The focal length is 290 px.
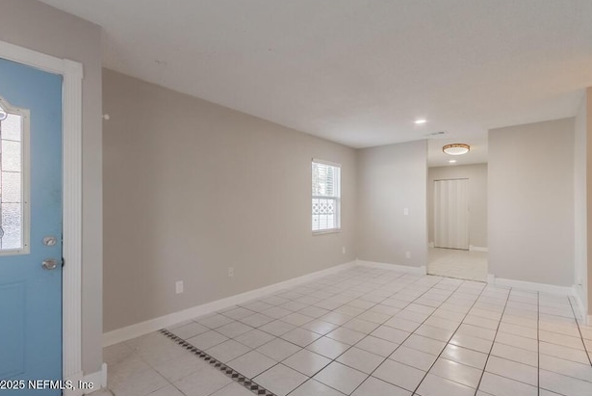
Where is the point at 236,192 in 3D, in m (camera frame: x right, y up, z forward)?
(-0.78, 0.08, 3.74)

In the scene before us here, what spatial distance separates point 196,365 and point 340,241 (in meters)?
3.77

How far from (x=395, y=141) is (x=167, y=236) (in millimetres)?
4347

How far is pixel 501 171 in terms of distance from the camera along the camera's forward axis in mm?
4491

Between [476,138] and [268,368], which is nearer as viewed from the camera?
[268,368]

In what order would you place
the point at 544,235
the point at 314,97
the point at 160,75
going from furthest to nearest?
the point at 544,235 → the point at 314,97 → the point at 160,75

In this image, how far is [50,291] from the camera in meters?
1.83

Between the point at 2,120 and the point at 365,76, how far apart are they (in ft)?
8.95

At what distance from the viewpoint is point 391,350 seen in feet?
8.22

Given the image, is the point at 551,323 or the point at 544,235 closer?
the point at 551,323

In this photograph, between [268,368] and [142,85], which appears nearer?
[268,368]

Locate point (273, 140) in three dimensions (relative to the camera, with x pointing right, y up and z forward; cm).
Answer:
(-33, 86, 429)

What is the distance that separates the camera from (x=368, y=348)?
8.35ft

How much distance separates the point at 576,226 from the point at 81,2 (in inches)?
228

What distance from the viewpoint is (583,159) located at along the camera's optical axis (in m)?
3.21

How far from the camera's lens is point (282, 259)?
14.4 feet

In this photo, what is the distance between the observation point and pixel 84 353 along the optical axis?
194cm

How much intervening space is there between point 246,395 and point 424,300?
111 inches

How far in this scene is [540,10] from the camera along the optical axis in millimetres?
1805

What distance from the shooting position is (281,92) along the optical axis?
3.16 metres

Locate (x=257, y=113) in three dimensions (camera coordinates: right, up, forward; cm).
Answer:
(-52, 114, 387)

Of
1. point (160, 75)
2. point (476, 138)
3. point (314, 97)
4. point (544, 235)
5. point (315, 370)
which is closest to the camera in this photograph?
point (315, 370)

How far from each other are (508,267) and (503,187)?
1239mm
